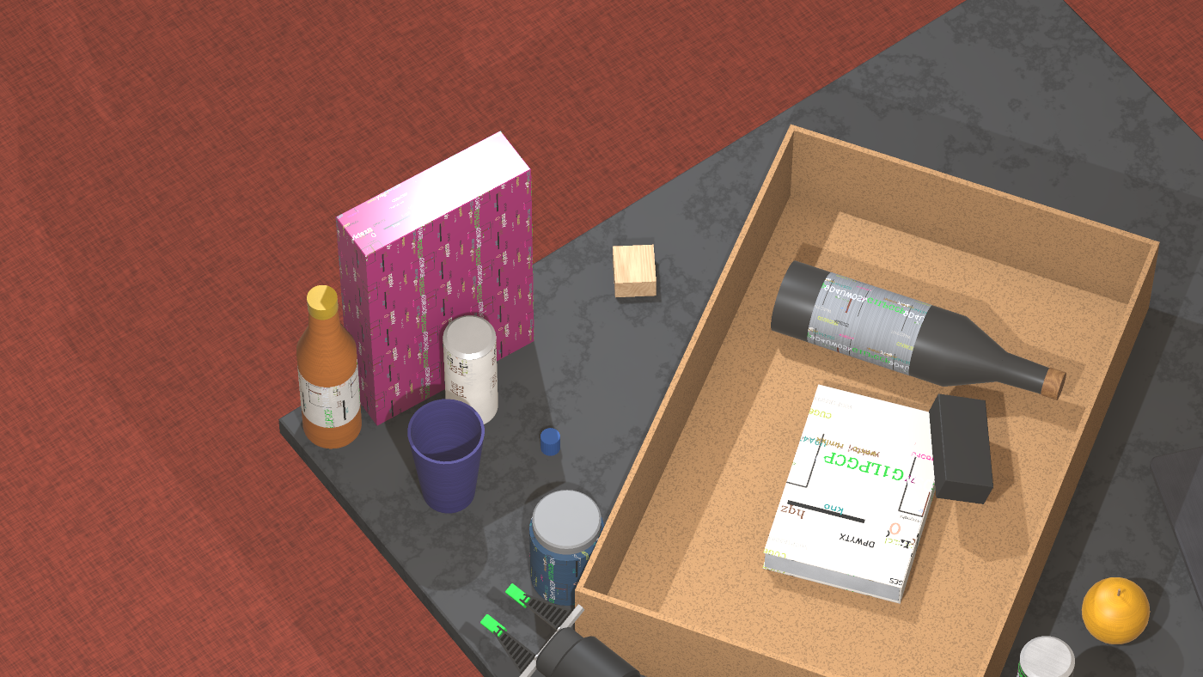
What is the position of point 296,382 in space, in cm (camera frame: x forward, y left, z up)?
(622.6, 38.0, -5.5)

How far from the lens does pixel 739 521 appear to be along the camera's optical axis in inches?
197.89

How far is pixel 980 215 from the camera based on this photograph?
514.4 cm

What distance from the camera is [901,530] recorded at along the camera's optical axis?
16.355ft

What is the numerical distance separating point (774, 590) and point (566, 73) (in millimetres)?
1635

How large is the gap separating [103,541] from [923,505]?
144.0 centimetres

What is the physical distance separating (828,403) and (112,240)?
1.545 metres

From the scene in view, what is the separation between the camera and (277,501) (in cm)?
613.0

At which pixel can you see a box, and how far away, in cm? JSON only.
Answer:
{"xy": [436, 270], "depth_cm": 493.2}

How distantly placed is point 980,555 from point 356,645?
122.7 centimetres

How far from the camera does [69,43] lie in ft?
21.375

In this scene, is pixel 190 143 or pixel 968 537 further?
pixel 190 143

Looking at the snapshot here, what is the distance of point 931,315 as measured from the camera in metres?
5.074

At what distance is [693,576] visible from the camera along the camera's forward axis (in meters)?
4.991

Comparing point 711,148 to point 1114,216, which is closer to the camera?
point 1114,216

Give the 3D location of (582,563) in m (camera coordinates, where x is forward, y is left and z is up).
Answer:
(4.907, 0.019, -0.221)

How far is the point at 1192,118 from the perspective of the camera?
21.164 ft
